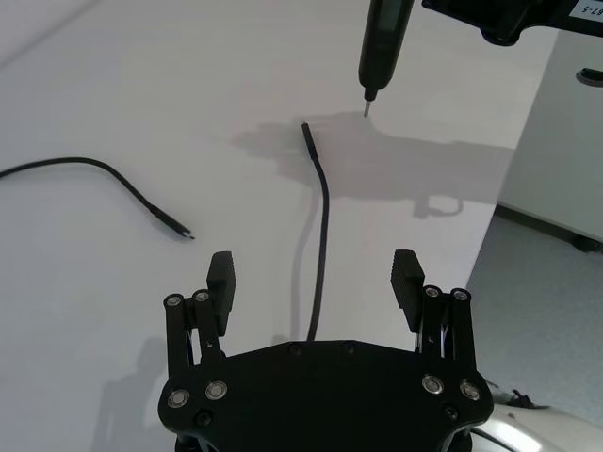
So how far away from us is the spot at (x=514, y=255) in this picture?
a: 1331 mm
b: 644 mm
a: 1331 mm
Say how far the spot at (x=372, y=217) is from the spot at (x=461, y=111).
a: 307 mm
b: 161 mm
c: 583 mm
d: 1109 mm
b: 161 mm
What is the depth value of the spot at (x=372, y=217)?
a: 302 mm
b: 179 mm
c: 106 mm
a: 302 mm
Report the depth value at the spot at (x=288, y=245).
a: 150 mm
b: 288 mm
b: 288 mm
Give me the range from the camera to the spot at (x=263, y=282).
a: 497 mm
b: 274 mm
b: 274 mm
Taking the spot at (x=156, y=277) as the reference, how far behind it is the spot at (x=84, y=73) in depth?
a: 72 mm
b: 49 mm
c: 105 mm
c: 105 mm
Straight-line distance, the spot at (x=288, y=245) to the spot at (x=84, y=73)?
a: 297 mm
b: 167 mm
a: 297 mm
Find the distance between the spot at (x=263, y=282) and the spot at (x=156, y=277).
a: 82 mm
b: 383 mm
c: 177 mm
a: 82 mm
